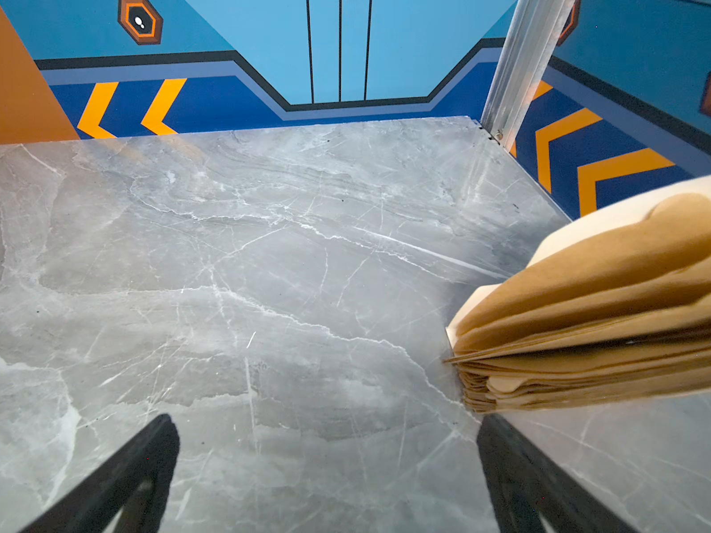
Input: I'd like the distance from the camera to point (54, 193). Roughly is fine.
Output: The camera is 28 cm from point (54, 193).
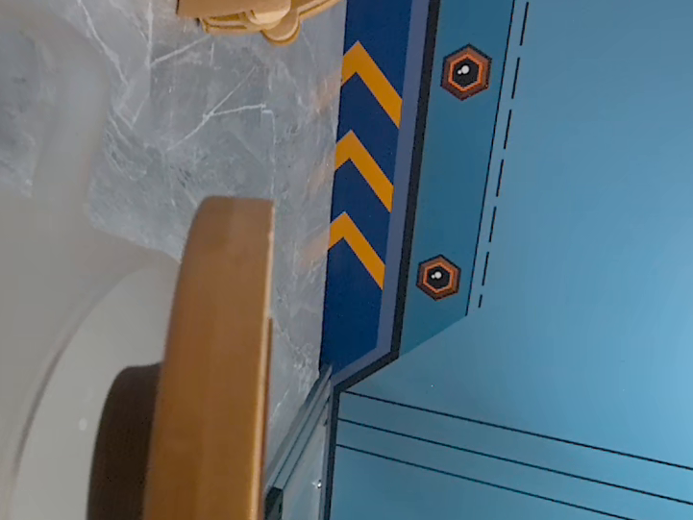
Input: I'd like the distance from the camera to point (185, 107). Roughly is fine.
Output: The camera is 30 cm from point (185, 107).
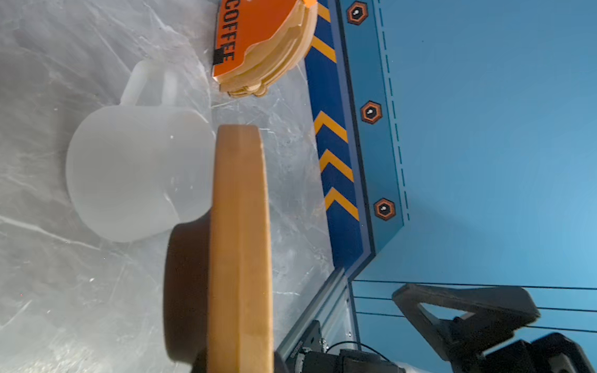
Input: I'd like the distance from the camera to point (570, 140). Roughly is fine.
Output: The camera is 69 cm from point (570, 140).
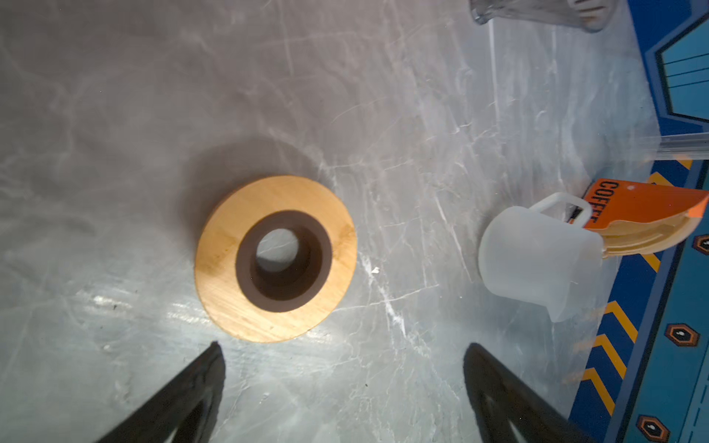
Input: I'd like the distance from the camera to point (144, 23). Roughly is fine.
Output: The camera is 12 cm from point (144, 23).
